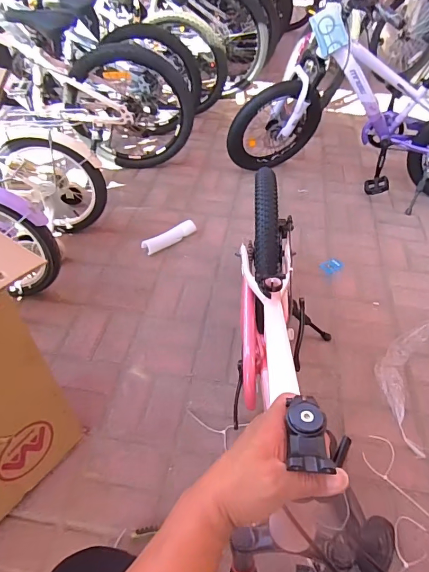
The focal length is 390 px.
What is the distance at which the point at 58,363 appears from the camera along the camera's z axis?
41.82 inches

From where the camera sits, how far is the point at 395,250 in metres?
1.483

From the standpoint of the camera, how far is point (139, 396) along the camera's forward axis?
3.408ft

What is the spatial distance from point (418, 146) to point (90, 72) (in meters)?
1.336

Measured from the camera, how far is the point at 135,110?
1.568m

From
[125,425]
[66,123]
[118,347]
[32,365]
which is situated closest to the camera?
[32,365]

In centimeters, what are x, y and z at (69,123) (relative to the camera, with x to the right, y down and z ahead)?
(-56.2, -63.0, 152.9)

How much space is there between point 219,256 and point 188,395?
22.40 inches

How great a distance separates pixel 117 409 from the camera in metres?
1.007

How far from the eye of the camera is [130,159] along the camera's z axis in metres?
1.775

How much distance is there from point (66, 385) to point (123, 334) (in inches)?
9.08

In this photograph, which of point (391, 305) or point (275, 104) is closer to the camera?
point (391, 305)

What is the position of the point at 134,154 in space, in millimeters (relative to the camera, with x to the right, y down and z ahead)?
(-369, -605, 1813)

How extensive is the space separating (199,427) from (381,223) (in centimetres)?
112.9

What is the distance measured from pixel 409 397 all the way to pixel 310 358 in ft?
0.930

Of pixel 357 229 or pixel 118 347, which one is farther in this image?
pixel 357 229

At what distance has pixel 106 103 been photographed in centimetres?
154.8

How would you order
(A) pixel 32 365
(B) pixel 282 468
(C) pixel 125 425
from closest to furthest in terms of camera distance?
1. (B) pixel 282 468
2. (A) pixel 32 365
3. (C) pixel 125 425

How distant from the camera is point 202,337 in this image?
46.95 inches

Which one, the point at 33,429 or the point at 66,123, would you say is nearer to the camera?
the point at 33,429

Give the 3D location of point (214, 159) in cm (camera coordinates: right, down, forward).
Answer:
(0.1, -61.4, 190.7)

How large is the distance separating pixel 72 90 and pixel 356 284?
4.193ft

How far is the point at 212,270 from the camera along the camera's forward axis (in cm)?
140.1
